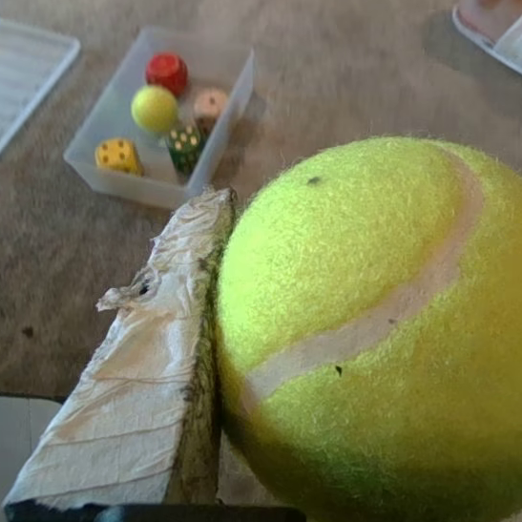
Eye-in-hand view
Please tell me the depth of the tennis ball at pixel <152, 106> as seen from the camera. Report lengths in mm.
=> 878 millimetres
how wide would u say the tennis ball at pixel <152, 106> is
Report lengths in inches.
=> 2.7 inches
